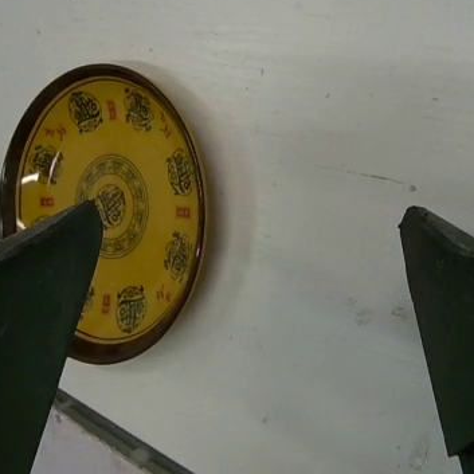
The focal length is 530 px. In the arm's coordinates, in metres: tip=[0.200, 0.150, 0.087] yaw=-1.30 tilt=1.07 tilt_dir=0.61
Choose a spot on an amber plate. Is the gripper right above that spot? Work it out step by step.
Amber plate: pixel (110, 212)
Going straight down, the gripper lands at: (350, 215)
Error right in the image ~ -0.134 m
Error up in the image ~ -0.001 m
Image right, in the arm's axes = (cos(yaw), sin(yaw)) = (cos(-1.30), sin(-1.30)) = (0.267, -0.964)
Image up, in the arm's axes = (-sin(yaw), cos(yaw)) = (0.964, 0.267)
Move = error right * image right + error up * image up = -0.134 * (0.267, -0.964) + (-0.001) * (0.964, 0.267) = (-0.037, 0.129) m
New position = tip + move = (0.200, 0.150) + (-0.037, 0.129) = (0.163, 0.279) m
Length of the move = sqrt((-0.037)**2 + 0.129**2) = 0.134 m
Lined up (within 0.02 m)? 0.134 >= 0.02, so no
